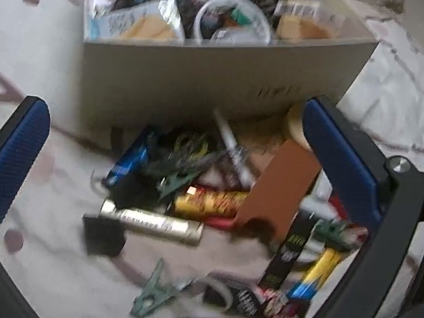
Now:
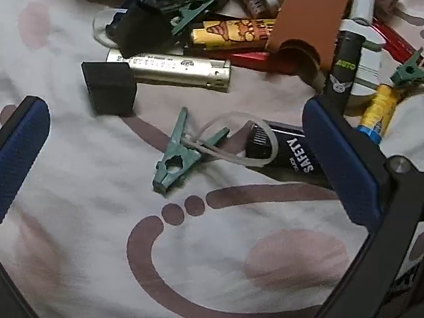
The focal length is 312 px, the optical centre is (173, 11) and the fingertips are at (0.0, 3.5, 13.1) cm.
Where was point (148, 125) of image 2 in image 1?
[130, 267]
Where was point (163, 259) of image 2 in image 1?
out of view
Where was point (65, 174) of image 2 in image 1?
[61, 295]
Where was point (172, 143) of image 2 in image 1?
[149, 285]
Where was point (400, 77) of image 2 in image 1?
[343, 245]
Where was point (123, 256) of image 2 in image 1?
out of view
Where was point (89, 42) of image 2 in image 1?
[88, 190]
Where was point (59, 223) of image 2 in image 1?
out of view
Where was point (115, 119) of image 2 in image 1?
[105, 259]
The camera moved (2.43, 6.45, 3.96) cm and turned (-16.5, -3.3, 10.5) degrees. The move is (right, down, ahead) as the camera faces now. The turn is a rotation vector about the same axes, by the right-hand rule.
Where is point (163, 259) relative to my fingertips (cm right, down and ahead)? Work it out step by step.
Match in image 1: out of view, so can't triangulate
Estimated depth ≈ 11.9 cm
Right of the camera ≈ -0.5 cm
Down from the camera ≈ 12.3 cm
Offset = (right, down, depth) - fingertips = (-0.5, 12.3, 11.9) - (0.0, 3.5, 13.1) = (-0.5, 8.8, -1.2) cm
Between the fingers? no
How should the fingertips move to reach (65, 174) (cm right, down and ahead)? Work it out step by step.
Match in image 1: (61, 295)
Lens distortion: too large to triangulate
Estimated depth ≈ 14.8 cm
Right of the camera ≈ -6.0 cm
Down from the camera ≈ 9.0 cm
Offset = (right, down, depth) - fingertips = (-6.0, 9.0, 14.8) - (0.0, 3.5, 13.1) = (-6.0, 5.5, 1.7) cm
Between the fingers? no
